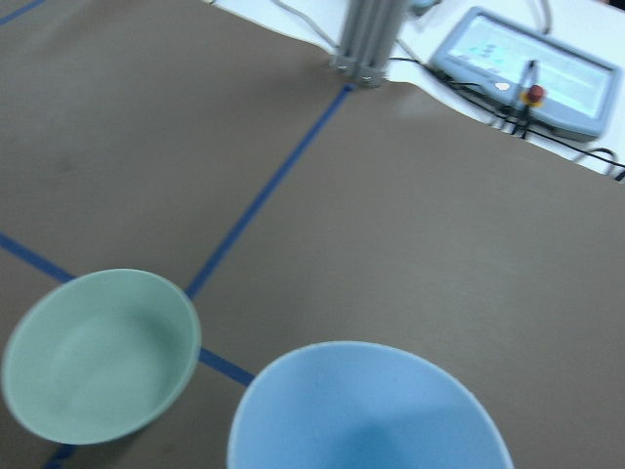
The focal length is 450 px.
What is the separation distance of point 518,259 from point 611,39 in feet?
2.421

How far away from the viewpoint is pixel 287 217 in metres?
0.433

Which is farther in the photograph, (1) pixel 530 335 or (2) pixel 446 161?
(2) pixel 446 161

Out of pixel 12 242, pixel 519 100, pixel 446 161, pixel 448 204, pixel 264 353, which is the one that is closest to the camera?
pixel 264 353

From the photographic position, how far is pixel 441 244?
0.440m

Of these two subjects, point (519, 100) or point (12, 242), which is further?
point (519, 100)

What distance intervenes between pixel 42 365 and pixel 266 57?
1.374ft

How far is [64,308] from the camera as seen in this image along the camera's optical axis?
1.068ft

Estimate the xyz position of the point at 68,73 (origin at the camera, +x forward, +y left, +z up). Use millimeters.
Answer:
(500, 271, 177)

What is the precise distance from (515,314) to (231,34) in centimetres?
46.7

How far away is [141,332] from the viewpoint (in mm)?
347

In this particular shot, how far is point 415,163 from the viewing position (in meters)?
0.495

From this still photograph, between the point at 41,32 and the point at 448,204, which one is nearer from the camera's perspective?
the point at 448,204

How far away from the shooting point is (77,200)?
411mm

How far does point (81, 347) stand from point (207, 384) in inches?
3.86

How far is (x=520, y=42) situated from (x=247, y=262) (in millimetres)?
689

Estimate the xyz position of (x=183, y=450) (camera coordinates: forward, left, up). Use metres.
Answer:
(0.310, 0.089, -0.150)

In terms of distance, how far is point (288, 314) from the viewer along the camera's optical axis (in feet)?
1.241

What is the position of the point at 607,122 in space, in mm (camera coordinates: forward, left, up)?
(707, -465, 174)

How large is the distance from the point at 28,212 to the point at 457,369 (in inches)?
15.53

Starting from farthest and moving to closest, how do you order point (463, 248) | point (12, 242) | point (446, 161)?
point (446, 161)
point (463, 248)
point (12, 242)

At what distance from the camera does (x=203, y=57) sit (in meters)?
0.546

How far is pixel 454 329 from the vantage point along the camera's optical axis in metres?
0.392
